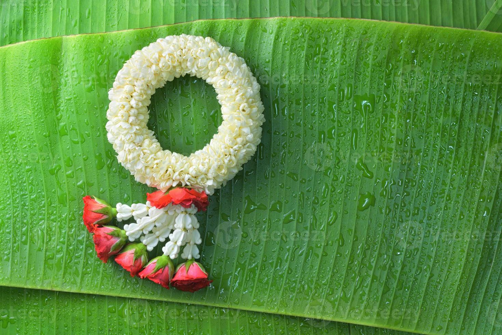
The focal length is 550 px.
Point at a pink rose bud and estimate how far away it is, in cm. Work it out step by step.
Position in the image: (190, 277)
Endpoints: (171, 280), (206, 276)
Span in pixels = √((206 − 171)² + (280 − 276)²) = 35 px
Physical span ≈ 2.8 cm
Distance from the camera = focal length × physical span / span in pixels = 550 × 2.8 / 35 = 44.0 cm
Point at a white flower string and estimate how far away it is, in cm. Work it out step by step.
Position in the image: (168, 164)
Endpoints: (140, 277), (205, 38)
Span in pixels = √((205 − 140)² + (277 − 38)²) = 248 px
Physical span ≈ 19.6 cm
Distance from the camera = focal length × physical span / span in pixels = 550 × 19.6 / 248 = 43.5 cm
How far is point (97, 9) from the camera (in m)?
0.483
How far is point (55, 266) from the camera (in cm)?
45.1
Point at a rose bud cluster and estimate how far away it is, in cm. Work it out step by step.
Position in the image: (149, 233)
Endpoints: (83, 214), (198, 250)
Span in pixels = √((198 − 83)² + (250 − 214)²) = 121 px
Physical span ≈ 9.5 cm
Distance from the camera = focal length × physical span / span in pixels = 550 × 9.5 / 121 = 43.2 cm
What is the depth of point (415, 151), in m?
0.446
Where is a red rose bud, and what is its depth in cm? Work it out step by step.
Position in the image: (179, 198)
Endpoints: (146, 197), (207, 199)
Span in pixels = √((207 − 146)² + (199 − 197)²) = 61 px
Physical span ≈ 4.7 cm
Distance from the camera = focal length × physical span / span in pixels = 550 × 4.7 / 61 = 42.4 cm
